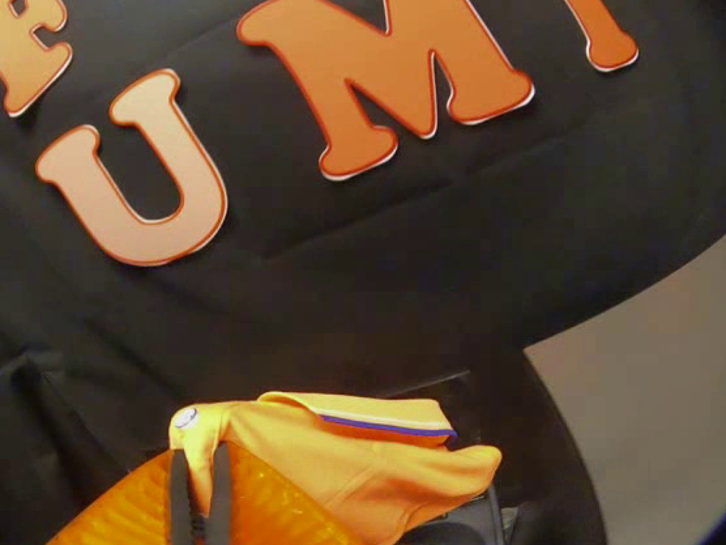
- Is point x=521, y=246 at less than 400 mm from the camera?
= no
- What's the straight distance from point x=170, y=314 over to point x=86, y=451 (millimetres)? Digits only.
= 421
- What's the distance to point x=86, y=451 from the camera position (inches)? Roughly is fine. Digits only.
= 28
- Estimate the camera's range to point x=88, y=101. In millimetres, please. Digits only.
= 545
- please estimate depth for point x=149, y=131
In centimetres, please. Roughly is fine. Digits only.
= 57
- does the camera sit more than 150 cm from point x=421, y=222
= no
